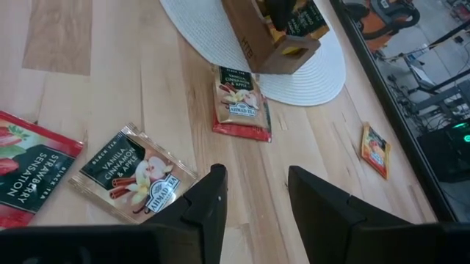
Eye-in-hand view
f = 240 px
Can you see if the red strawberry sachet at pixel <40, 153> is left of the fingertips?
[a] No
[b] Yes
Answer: b
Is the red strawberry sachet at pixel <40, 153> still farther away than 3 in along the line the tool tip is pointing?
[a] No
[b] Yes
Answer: a
